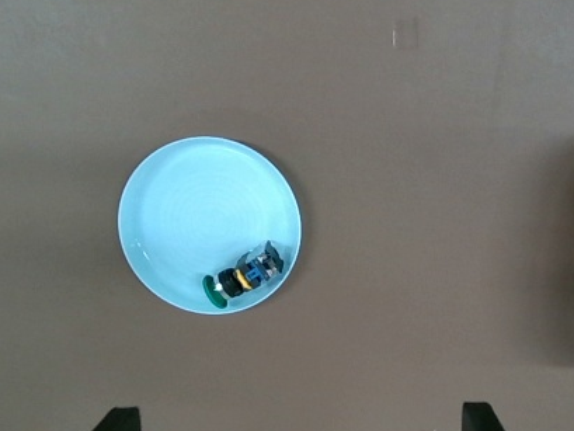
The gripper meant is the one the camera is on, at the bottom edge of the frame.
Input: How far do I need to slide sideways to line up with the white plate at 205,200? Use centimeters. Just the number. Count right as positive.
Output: -12.8
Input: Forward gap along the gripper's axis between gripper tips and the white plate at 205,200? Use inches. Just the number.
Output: 15.6
